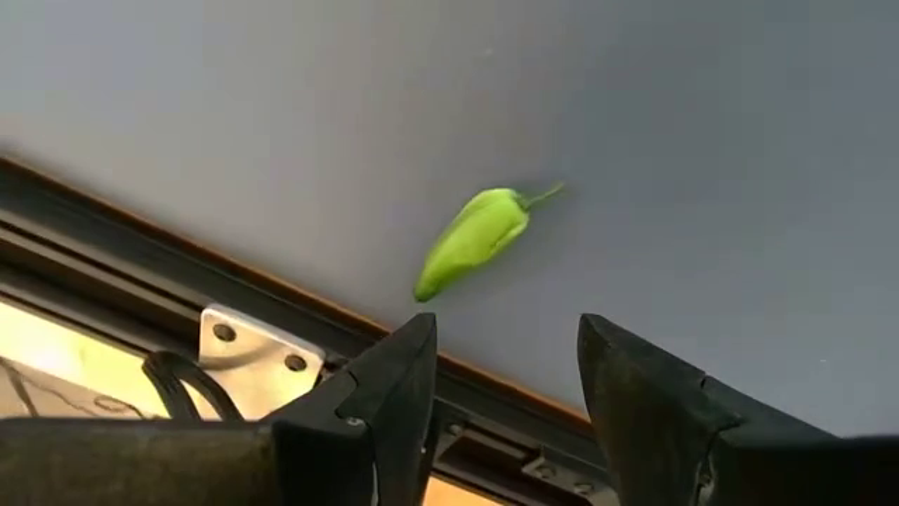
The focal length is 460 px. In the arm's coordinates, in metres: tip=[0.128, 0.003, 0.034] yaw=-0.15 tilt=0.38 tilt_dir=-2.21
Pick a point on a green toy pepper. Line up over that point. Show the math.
Green toy pepper: at (478, 241)
Where the gripper would land: (511, 235)
Gap right in the picture: about -0.010 m
Gap up in the picture: about -0.002 m
Picture right, in the arm's axes = (cos(yaw), sin(yaw)) = (cos(-0.15), sin(-0.15)) = (0.989, -0.149)
Picture up, in the arm's axes = (-sin(yaw), cos(yaw)) = (0.149, 0.989)
Move = gap right * picture right + gap up * picture up = -0.010 * (0.989, -0.149) + (-0.002) * (0.149, 0.989) = (-0.010, 0.000) m
New position = tip + move = (0.128, 0.003) + (-0.010, 0.000) = (0.118, 0.003) m
Length of the move = sqrt((-0.010)^2 + 0.000^2) = 0.010 m
Already lined up (within 0.02 m)? 0.010 < 0.02, so yes
